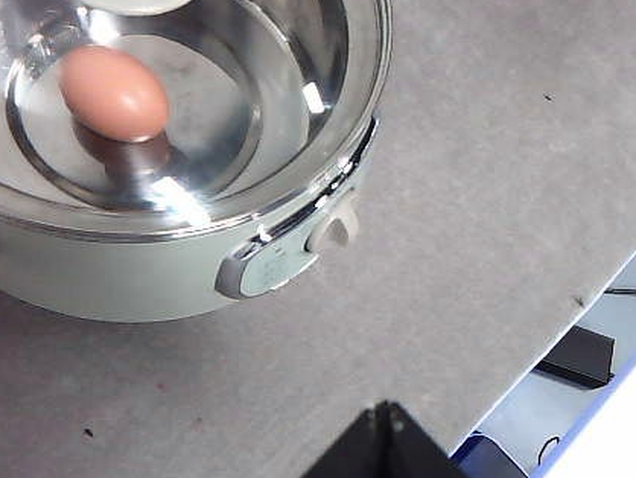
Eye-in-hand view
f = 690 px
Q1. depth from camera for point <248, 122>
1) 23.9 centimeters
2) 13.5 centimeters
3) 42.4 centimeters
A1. 3) 42.4 centimeters

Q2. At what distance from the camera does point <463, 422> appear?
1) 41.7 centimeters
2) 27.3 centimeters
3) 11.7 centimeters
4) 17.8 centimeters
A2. 1) 41.7 centimeters

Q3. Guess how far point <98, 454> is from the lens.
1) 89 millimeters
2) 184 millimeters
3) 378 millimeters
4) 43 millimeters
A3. 3) 378 millimeters

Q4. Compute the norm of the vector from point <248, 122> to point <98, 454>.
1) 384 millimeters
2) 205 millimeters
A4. 2) 205 millimeters

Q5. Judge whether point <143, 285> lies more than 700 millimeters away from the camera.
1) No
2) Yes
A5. 1) No

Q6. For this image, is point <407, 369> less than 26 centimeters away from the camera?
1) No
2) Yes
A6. 1) No

